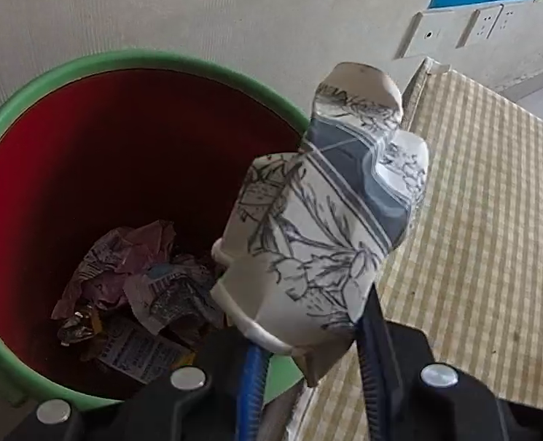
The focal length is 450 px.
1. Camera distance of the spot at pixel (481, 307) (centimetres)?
26 cm from the camera.
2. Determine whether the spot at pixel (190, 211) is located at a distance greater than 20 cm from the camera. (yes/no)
Yes.
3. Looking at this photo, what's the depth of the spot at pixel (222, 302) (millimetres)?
95 mm.
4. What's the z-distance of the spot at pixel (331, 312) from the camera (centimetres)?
Close to 10 cm.
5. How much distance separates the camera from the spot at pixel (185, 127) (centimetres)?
It's 34 cm away.
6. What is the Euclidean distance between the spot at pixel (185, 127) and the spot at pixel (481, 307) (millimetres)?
Somewhere around 248 mm.
